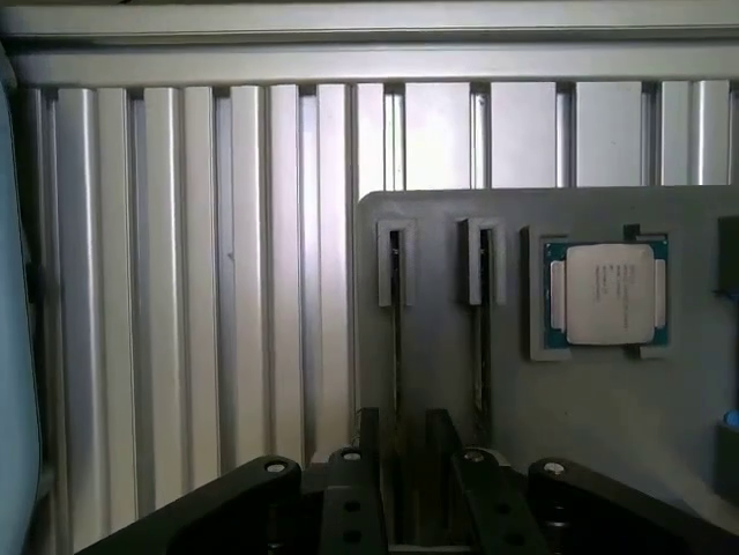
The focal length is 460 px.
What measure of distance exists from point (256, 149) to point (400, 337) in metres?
0.108

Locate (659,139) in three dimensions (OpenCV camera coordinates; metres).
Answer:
(0.135, -0.067, 0.209)

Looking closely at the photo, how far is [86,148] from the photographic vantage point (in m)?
0.211

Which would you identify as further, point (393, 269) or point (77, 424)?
point (77, 424)

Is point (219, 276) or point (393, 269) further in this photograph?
point (219, 276)

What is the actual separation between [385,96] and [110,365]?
0.593 ft

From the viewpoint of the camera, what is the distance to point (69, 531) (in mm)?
215

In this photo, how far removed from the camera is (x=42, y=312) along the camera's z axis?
0.213 meters

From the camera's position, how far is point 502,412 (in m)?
0.204

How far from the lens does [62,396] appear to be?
8.40 inches

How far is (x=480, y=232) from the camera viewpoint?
182mm

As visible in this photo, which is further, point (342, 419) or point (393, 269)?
point (342, 419)

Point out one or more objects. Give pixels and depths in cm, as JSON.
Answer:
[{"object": "grey holder", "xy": [601, 429], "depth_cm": 20.4}, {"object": "ram", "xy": [395, 348], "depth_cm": 20.3}, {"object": "square silver processor chip", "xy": [611, 295], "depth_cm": 18.9}]

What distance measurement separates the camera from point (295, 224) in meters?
0.212

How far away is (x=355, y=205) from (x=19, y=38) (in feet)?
0.572

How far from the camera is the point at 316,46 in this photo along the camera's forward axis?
0.704ft

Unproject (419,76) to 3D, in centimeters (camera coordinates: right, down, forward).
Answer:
(2.3, -9.5, 20.8)

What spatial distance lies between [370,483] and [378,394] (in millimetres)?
110
